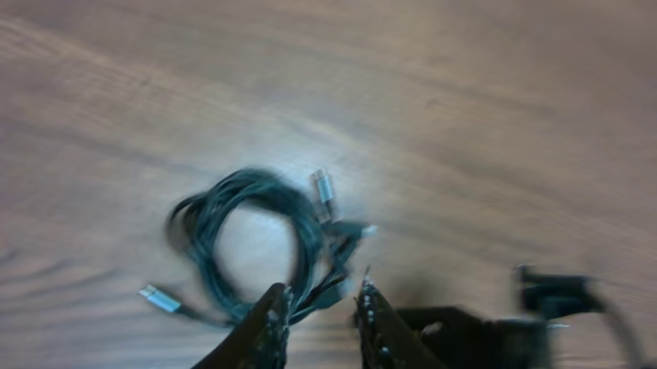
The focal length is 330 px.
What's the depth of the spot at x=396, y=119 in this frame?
33.6 centimeters.
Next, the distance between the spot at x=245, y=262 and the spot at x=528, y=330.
20.2 centimeters.
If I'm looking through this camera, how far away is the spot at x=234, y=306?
26.3 centimeters.
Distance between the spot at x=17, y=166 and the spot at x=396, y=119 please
31.1 centimeters.
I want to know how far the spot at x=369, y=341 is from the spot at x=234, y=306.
20.7 centimeters.
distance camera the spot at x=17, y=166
23.4 centimeters.
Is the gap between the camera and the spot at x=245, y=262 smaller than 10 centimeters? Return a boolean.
False
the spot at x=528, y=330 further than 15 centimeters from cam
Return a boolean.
True
